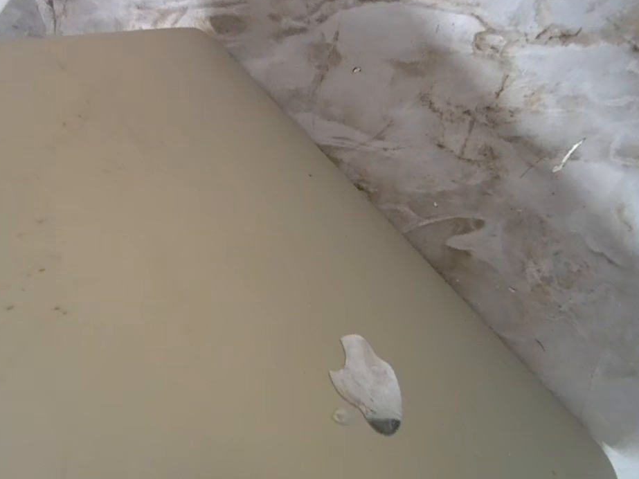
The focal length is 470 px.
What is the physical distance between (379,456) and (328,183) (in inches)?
4.82

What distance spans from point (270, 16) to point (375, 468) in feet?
0.663

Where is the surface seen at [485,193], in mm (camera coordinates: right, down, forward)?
(84, -22, 245)

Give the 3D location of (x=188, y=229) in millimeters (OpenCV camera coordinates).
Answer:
(-41, -3, 141)

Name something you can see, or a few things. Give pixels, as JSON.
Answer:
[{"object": "apple logo", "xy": [367, 385]}]

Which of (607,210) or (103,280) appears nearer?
(103,280)

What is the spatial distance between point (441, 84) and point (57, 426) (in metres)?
0.215

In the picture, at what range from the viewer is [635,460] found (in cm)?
26.5

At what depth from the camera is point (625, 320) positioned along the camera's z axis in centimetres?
25.0

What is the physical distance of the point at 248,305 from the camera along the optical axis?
0.139 m

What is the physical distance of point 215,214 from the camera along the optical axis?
0.153m

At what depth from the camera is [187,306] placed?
123mm

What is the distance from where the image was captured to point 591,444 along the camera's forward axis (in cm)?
25.3

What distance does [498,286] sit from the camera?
25.4 cm

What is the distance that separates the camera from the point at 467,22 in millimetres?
230

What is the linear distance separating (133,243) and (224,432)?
5.2cm

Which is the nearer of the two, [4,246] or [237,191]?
[4,246]

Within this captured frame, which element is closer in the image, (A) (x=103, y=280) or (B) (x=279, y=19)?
(A) (x=103, y=280)
